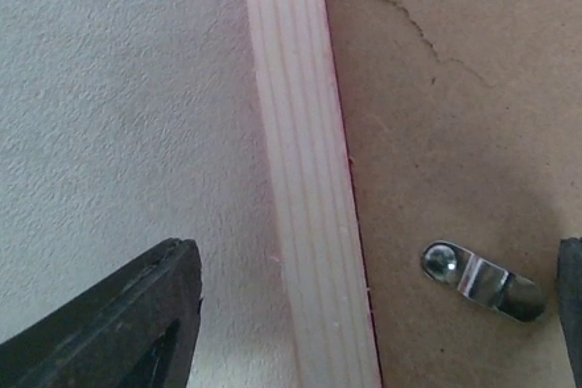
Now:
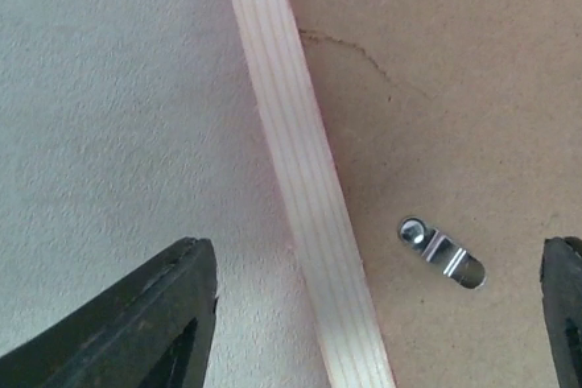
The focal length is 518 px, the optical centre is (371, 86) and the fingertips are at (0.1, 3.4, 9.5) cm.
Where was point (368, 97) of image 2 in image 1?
[406, 74]
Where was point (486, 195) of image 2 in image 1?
[545, 225]
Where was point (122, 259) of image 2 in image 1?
[75, 234]
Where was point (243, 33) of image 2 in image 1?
out of view
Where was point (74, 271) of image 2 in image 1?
[17, 241]
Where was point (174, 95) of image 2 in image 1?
[160, 40]
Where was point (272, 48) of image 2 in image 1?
out of view
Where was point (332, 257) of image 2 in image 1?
[329, 282]
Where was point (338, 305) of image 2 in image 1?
[329, 346]
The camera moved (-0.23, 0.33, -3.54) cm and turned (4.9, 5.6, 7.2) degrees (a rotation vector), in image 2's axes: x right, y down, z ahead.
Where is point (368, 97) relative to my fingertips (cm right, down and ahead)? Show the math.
Match in image 1: (406, 74)
Lens distortion: small
Corrected for the turn = (406, 74) rotated by (-4.9, -5.6, -7.2) degrees = (356, 117)
Parallax in y = 117 - 97 = 20 px
Pixels from centre = 117 - 86 = 31 px
Depth = (focal length · move down - pixels from centre · move ahead) / parallax = (518 · 0.33 - 31 · (-3.54)) / 20 = (170.94 - (-109.74)) / 20 = 280.68 / 20 = 14.0 cm
Right of the camera = (x - centre x) · depth / focal length = (368 - 371) · 14.0 / 518 = -0.1 cm
Down from the camera = (y - centre y) · depth / focal length = (97 - 86) · 14.0 / 518 = 0.3 cm
Offset = (right, down, depth) - fingertips = (-0.1, 0.3, 14.0) - (0.1, 3.4, 9.5) = (-0.2, -3.1, 4.5) cm
Between the fingers? no
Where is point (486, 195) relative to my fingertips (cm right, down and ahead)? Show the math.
Match in image 1: (545, 225)
Lens distortion: small
Corrected for the turn = (545, 225) rotated by (-4.9, -5.6, -7.2) degrees = (512, 249)
Parallax in y = 249 - 195 = 54 px
Pixels from centre = 249 - 86 = 163 px
Depth = (focal length · move down - pixels from centre · move ahead) / parallax = (518 · 0.33 - 163 · (-3.54)) / 54 = (170.94 - (-577.02)) / 54 = 747.96 / 54 = 13.9 cm
Right of the camera = (x - centre x) · depth / focal length = (486 - 371) · 13.9 / 518 = 3.1 cm
Down from the camera = (y - centre y) · depth / focal length = (195 - 86) · 13.9 / 518 = 2.9 cm
Offset = (right, down, depth) - fingertips = (3.1, 2.9, 13.9) - (0.1, 3.4, 9.5) = (3.0, -0.5, 4.4) cm
Between the fingers? no
